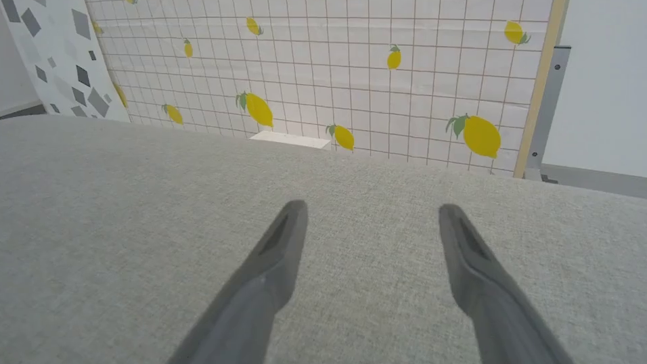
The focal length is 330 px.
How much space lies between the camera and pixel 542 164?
0.822m

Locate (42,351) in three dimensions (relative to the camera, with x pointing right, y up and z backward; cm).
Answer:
(-11.1, -6.7, -13.9)

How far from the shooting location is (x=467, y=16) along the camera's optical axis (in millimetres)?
610

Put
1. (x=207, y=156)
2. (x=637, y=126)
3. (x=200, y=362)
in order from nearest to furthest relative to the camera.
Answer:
1. (x=200, y=362)
2. (x=207, y=156)
3. (x=637, y=126)

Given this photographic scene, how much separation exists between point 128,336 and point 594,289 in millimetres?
202

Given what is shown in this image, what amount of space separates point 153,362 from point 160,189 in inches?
5.67

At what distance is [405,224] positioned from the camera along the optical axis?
194mm

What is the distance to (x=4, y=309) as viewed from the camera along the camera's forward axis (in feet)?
0.526

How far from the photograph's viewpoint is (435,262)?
164 millimetres

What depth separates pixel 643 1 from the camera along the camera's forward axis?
588 mm

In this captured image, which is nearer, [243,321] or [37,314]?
[243,321]

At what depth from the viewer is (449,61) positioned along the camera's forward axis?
66.2 cm

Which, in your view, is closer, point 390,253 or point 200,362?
point 200,362

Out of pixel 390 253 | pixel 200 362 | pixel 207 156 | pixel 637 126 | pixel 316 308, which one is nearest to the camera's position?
pixel 200 362

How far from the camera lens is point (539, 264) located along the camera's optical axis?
0.511 feet

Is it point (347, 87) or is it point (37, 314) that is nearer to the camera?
point (37, 314)

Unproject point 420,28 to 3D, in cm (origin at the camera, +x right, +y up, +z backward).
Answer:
(19.8, 31.5, -66.1)

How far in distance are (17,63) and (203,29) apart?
140.6 cm

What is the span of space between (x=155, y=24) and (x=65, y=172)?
865 mm

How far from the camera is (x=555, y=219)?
19.0 centimetres

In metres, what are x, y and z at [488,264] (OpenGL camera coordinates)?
(0.040, -0.020, -0.077)

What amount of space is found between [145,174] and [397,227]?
20.2 cm

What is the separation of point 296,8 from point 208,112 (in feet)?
1.462
